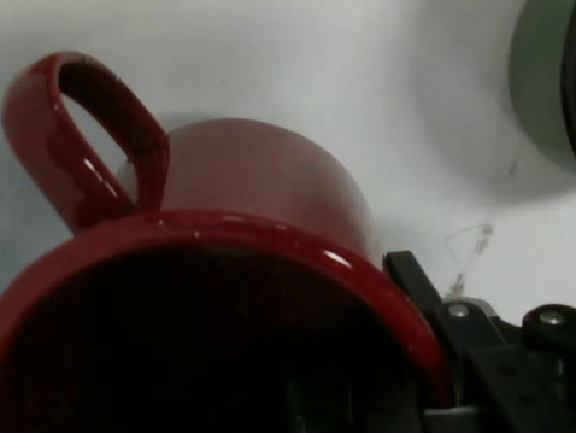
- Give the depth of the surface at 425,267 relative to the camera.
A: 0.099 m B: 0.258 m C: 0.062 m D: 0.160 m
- B: 0.258 m
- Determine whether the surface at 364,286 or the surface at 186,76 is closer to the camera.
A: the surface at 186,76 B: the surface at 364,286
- B: the surface at 364,286
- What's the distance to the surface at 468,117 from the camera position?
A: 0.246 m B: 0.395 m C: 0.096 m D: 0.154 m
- A: 0.246 m
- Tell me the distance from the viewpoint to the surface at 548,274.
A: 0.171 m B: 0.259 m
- B: 0.259 m
